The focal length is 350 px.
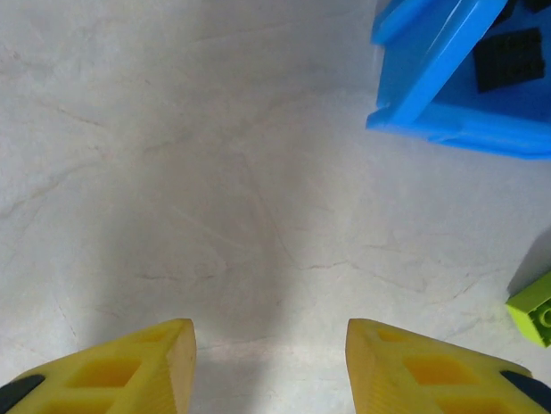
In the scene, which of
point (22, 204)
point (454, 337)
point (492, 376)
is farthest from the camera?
point (454, 337)

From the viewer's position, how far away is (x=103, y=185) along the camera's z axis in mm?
216

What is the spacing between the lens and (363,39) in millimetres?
229

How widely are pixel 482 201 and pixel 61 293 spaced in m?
0.29

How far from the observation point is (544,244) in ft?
0.86

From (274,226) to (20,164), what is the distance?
0.530 ft

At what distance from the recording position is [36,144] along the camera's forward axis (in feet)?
0.68

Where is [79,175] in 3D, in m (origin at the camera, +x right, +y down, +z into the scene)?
(-0.122, -0.020, 0.214)

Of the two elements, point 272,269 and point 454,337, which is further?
point 454,337

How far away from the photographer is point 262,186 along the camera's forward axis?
23.0cm

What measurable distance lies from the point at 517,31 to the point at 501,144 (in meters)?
0.08

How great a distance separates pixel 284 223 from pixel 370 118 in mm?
85

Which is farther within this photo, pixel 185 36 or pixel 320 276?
pixel 320 276

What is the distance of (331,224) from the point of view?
0.785 feet

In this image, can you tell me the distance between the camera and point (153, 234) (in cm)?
22.3

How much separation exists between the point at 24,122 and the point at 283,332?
212 millimetres

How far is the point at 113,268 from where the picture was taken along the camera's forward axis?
0.728 feet

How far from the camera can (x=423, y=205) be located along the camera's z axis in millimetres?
247

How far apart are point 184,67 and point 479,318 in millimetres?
273

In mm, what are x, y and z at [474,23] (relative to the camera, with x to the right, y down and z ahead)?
(74, -68, 130)

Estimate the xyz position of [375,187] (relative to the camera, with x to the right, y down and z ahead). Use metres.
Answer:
(0.068, -0.013, 0.241)

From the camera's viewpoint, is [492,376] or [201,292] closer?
[492,376]

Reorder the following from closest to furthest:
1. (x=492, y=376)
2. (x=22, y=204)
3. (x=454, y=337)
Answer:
(x=492, y=376) < (x=22, y=204) < (x=454, y=337)
